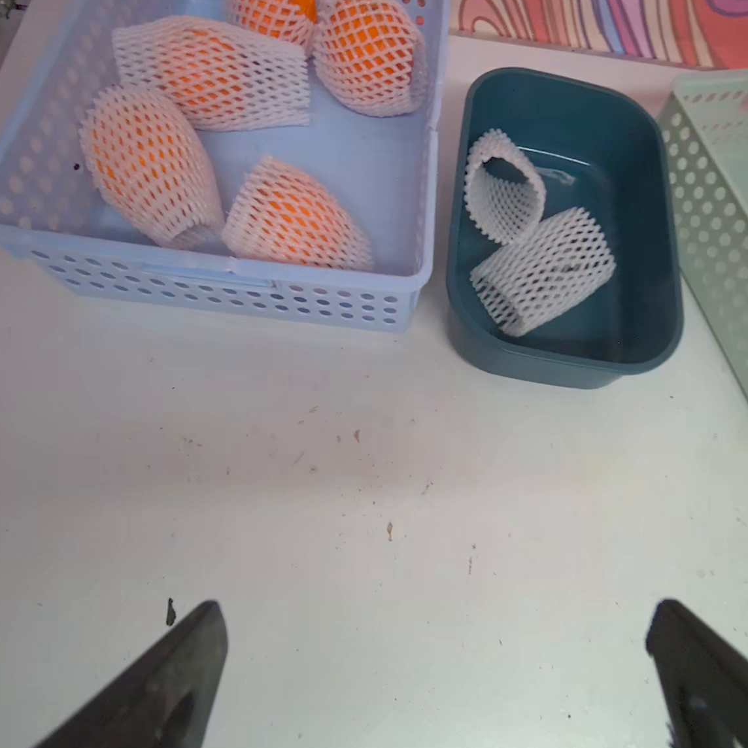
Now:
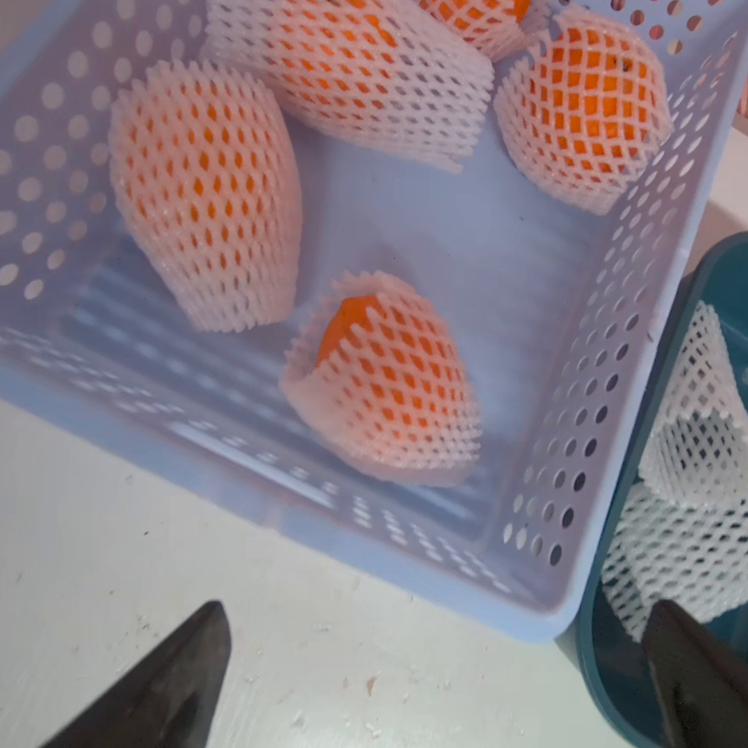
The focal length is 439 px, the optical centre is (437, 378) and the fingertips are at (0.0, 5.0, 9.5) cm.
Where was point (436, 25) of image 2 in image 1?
[258, 36]
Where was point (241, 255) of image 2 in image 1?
[177, 180]
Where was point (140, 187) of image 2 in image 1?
[106, 160]
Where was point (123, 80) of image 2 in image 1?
[81, 118]
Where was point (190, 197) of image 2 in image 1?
[137, 153]
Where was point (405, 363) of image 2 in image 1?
[287, 189]
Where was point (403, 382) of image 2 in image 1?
[289, 199]
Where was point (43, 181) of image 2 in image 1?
[51, 180]
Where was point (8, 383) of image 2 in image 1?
[66, 245]
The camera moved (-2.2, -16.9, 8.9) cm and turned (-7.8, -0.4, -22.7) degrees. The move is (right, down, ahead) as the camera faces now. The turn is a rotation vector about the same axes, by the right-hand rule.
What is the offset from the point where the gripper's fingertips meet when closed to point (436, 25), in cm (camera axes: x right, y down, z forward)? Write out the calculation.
Match in image 1: (258, 36)
Lens distortion: small, but non-square pixels can throw off triangulation
Depth ≈ 21.6 cm
Right of the camera ≈ -0.1 cm
Down from the camera ≈ -16.3 cm
From the fingertips = (right, down, depth) − fingertips = (-0.1, -16.3, 21.6) − (0.0, 5.0, 9.5) = (-0.1, -21.3, 12.1) cm
Is that point where the fingertips would close? no
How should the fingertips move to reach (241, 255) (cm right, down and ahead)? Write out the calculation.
Match in image 1: (177, 180)
Lens distortion: small
Corrected for the turn = (177, 180) rotated by (7.8, 0.4, 22.7) degrees = (275, 10)
Parallax in y = 10 − 255 = -245 px
Pixels from centre = 10 − 378 = -368 px
Depth = (focal length × move down − pixels from centre × move ahead) / parallax = (439 × (-16.9) − (-368) × 8.9) / (-245) = (-7419.1 − (-3275.2)) / (-245) = -4143.9 / (-245) = 16.9 cm
Right of the camera ≈ -7.5 cm
Down from the camera ≈ -4.5 cm
From the fingertips = (right, down, depth) − fingertips = (-7.5, -4.5, 16.9) − (0.0, 5.0, 9.5) = (-7.5, -9.5, 7.4) cm
Is that point where the fingertips would close? no
